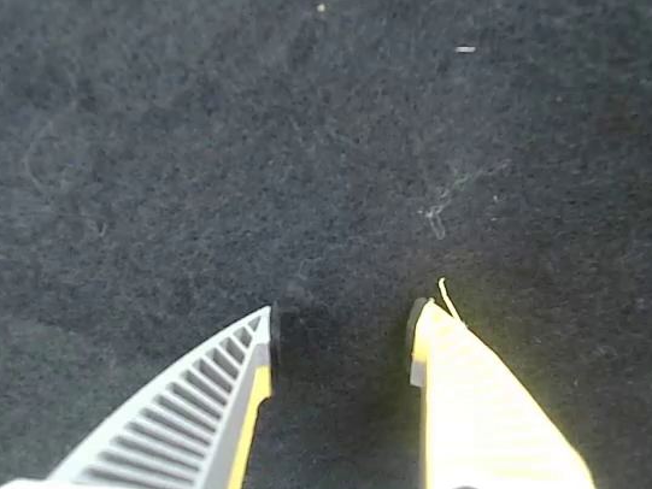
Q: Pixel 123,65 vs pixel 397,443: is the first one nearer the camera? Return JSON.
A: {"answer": true}
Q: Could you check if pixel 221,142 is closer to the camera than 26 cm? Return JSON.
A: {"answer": true}
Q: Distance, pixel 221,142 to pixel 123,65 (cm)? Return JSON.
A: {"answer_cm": 2.6}
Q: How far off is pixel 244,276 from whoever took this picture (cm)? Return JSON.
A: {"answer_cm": 13.4}
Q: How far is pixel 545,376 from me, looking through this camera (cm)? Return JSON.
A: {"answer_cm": 14.0}
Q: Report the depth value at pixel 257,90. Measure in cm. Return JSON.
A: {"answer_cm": 11.9}
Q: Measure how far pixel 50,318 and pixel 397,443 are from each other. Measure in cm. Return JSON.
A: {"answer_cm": 9.7}
